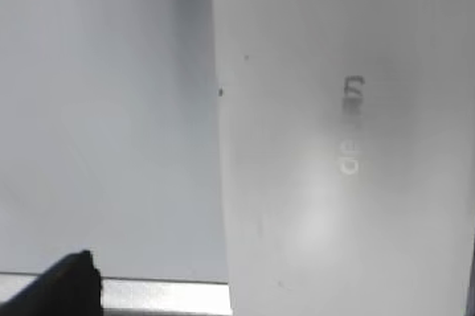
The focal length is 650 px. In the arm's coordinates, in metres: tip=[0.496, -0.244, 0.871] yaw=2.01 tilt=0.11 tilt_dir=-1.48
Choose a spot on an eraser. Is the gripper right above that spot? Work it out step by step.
Eraser: pixel (351, 101)
Going straight down, the gripper lands at: (304, 175)
Gap right in the picture ≈ 0.012 m
Gap up in the picture ≈ 0.020 m
Picture right, in the arm's axes = (cos(yaw), sin(yaw)) = (cos(2.01), sin(2.01)) = (-0.425, 0.905)
Picture up, in the arm's axes = (-sin(yaw), cos(yaw)) = (-0.905, -0.425)
Move = gap right · picture right + gap up · picture up = 0.012 · (-0.425, 0.905) + 0.020 · (-0.905, -0.425) = (-0.023, 0.002) m
New position = tip + move = (0.496, -0.244) + (-0.023, 0.002) = (0.473, -0.242) m
Distance to move = √((-0.023)² + 0.002²) = 0.023 m
Lined up (within 0.02 m)? 0.023 ≥ 0.02, so no
